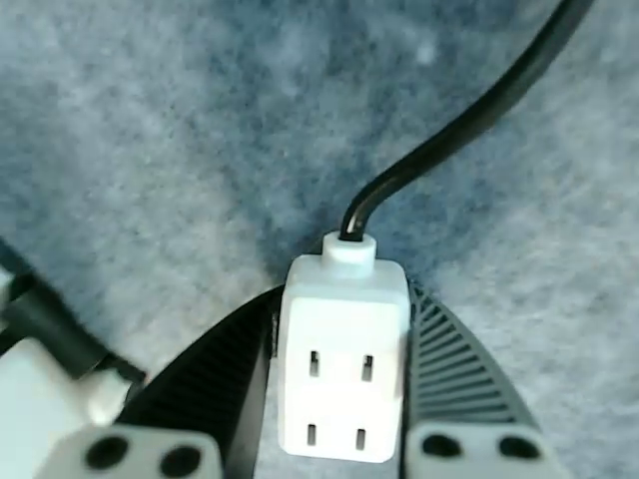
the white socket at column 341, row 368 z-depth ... 11 cm
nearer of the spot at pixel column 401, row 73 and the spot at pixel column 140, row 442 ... the spot at pixel column 140, row 442
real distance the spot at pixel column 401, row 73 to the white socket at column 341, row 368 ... 7 cm
